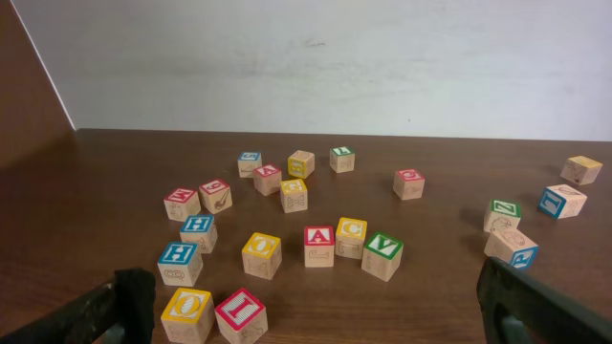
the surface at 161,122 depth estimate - 647 millimeters.
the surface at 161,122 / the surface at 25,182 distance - 246 millimeters.
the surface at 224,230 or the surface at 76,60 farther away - The surface at 76,60.
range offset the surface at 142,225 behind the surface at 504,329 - 311 millimeters.
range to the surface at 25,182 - 482 millimeters.
